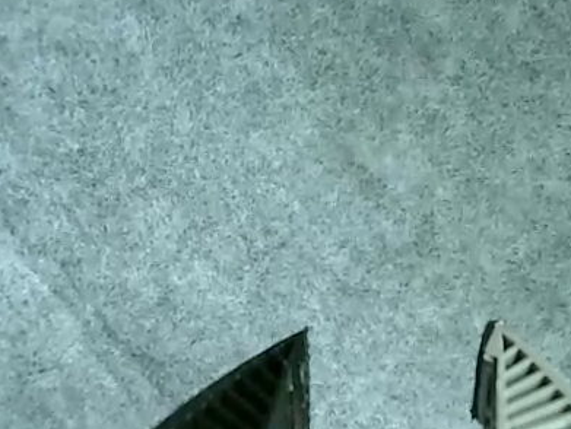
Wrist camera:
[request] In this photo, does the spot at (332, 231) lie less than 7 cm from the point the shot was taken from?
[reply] no
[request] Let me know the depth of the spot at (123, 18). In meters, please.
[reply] 0.170 m
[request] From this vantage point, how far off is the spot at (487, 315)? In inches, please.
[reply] 7.2 in
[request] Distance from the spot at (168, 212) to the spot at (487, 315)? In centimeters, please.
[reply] 9.3 cm
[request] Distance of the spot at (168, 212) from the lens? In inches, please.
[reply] 6.7 in
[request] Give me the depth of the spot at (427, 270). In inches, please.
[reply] 7.1 in
